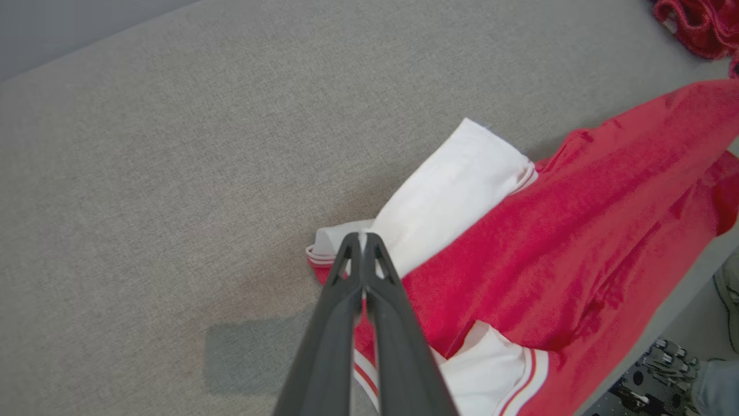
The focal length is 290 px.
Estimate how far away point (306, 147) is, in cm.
21.7
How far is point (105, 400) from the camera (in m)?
0.17
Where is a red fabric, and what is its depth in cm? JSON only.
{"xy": [566, 266], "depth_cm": 21.5}
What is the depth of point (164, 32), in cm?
23.7
